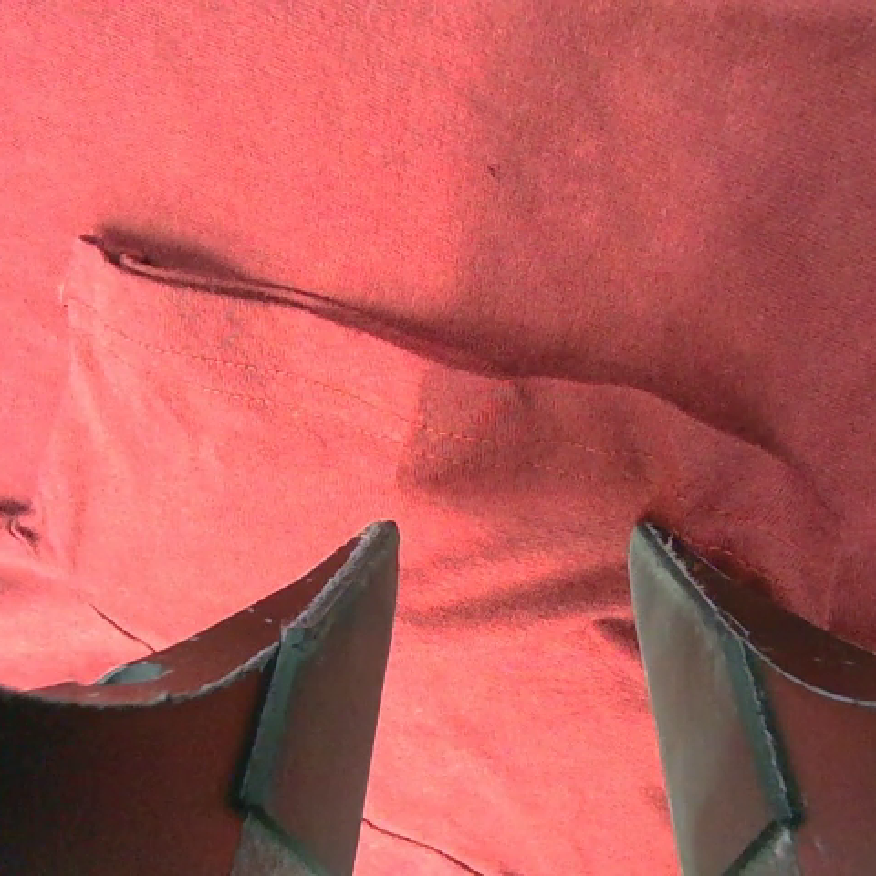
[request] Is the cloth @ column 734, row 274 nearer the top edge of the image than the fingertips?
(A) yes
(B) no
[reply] A
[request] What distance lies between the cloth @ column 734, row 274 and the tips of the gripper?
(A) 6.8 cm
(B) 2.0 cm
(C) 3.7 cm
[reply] A
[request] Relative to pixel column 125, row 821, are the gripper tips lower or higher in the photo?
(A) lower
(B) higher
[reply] B
